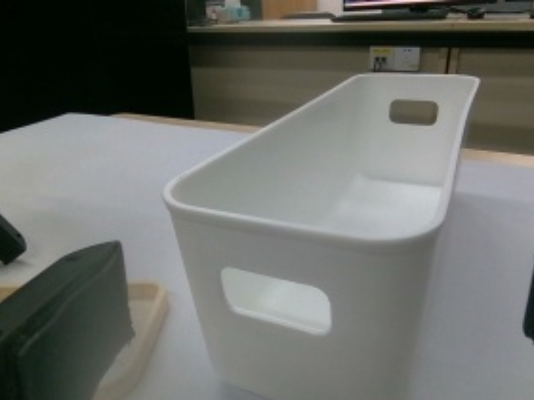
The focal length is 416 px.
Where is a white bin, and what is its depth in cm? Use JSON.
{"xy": [285, 237], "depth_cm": 12.6}
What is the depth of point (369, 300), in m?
0.13
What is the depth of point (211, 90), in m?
1.81
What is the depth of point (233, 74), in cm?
172.9
